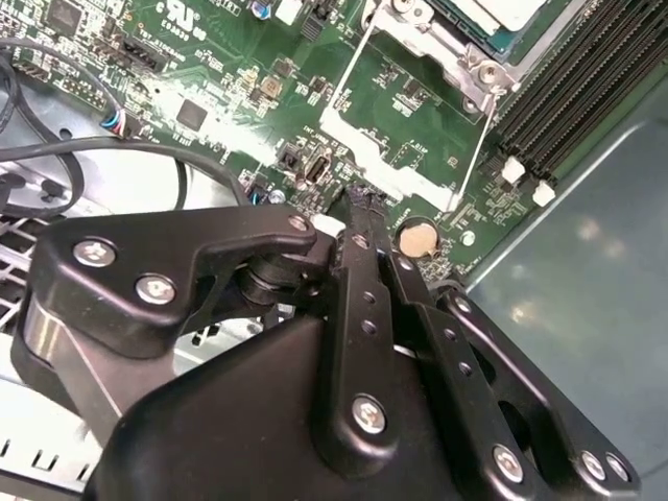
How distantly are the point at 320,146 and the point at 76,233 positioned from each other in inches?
5.27

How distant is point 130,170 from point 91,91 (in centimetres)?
4.2

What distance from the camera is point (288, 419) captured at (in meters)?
0.064

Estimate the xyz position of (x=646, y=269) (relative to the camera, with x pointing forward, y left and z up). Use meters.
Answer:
(0.215, -0.165, -0.011)

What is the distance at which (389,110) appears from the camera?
183 mm

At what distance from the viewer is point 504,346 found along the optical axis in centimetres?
11.0

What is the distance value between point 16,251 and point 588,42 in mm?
259

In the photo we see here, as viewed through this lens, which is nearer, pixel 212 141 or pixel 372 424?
pixel 372 424

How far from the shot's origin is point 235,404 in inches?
2.42

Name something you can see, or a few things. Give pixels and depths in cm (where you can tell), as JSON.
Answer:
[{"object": "green motherboard", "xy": [408, 114], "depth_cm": 18.4}, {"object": "thin wire lever", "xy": [479, 145]}]

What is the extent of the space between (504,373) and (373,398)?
0.053 meters

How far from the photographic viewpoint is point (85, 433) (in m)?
0.165

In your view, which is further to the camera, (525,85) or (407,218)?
(407,218)

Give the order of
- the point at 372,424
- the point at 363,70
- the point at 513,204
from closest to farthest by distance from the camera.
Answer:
1. the point at 372,424
2. the point at 363,70
3. the point at 513,204

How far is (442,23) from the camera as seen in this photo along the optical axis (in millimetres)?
163

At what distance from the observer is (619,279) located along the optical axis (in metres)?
0.220

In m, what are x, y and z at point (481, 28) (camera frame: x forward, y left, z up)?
(0.162, -0.059, 0.087)

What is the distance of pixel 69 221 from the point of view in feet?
0.239
